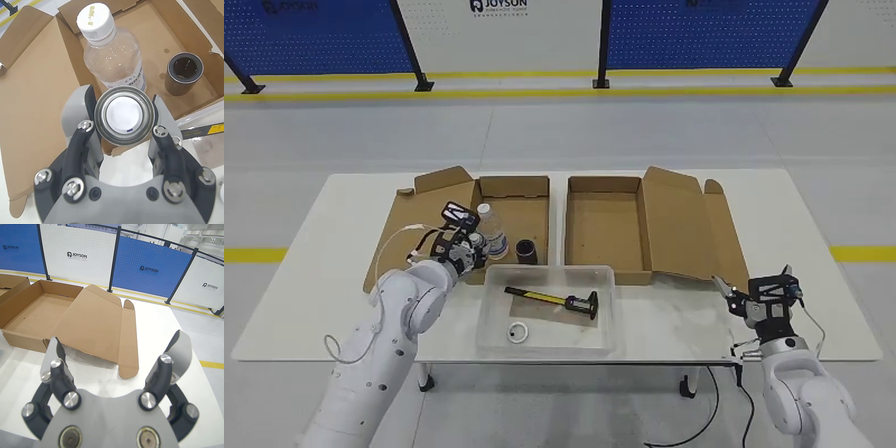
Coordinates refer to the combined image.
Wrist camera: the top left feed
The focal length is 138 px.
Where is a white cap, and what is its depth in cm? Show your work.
Pixel: (96, 22)
Edge pixels: (87, 6), (106, 43)
Apparent size = √((106 − 87)² + (43 − 6)²) = 42 px
Physical size ≈ 3.3 cm
Distance = focal length × physical size / apparent size = 138 × 3.3 / 42 = 10.8 cm
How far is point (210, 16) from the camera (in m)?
0.24
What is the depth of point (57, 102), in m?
0.25
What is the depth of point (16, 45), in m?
0.32
